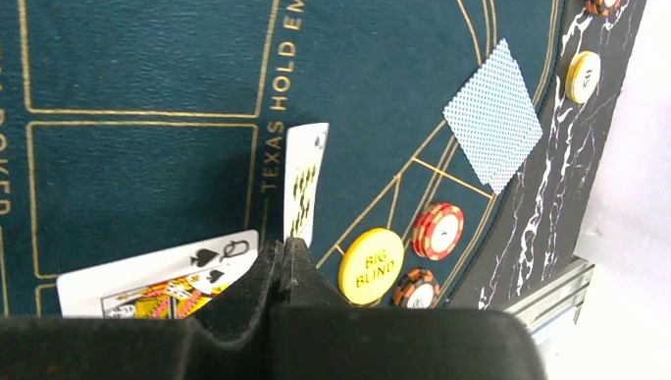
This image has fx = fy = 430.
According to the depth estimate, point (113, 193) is 15.7 cm from the camera.
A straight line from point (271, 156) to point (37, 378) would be 17.3 cm long.
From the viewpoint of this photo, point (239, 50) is 17.1 cm away.
